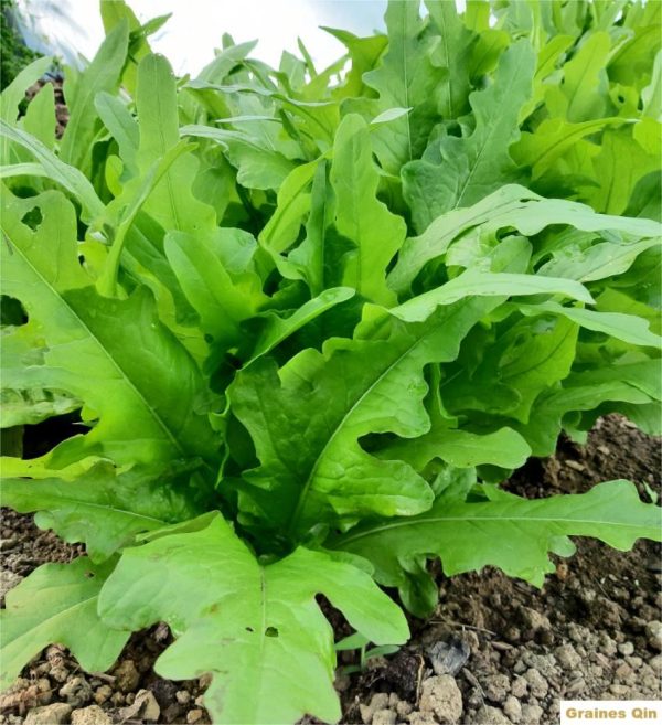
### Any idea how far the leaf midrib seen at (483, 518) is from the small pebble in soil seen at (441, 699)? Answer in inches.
~3.8 in.

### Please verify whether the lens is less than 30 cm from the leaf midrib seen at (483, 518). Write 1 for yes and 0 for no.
0

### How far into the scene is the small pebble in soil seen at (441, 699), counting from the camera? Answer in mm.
~585 mm.

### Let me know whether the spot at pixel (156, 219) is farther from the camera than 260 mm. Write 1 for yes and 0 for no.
1

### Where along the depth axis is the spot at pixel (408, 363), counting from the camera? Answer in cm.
~56.2 cm.

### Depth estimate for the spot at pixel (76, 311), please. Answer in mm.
~556 mm.

